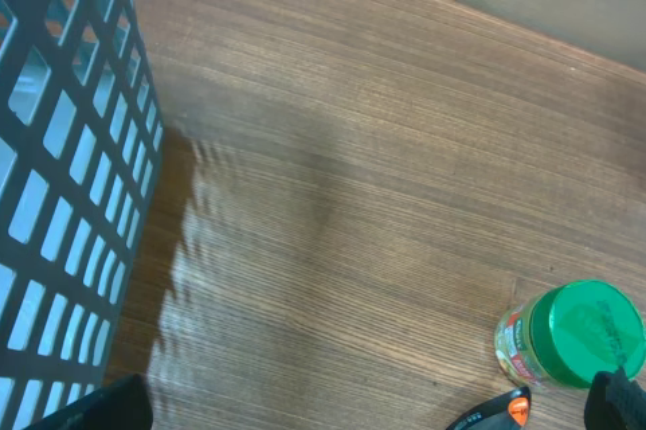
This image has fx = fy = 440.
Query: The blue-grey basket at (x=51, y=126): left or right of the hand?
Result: left
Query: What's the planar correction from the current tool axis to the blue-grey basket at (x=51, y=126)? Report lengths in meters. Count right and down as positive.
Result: -0.125, -0.039
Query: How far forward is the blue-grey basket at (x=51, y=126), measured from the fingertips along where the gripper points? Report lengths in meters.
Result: 0.101
